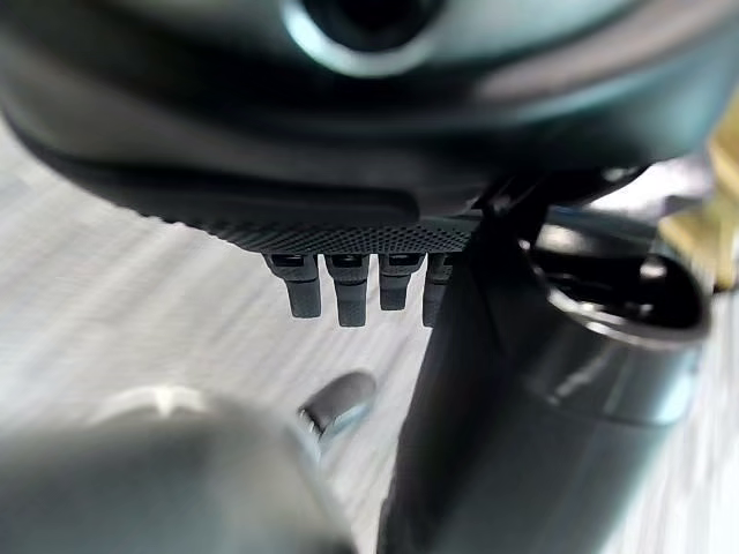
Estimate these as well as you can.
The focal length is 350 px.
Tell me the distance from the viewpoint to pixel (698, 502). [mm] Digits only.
809

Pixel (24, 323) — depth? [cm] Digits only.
45.9

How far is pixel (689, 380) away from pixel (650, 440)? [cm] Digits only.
1.3

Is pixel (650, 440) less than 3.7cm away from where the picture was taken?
No

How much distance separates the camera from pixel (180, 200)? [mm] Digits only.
65

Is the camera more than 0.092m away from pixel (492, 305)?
No

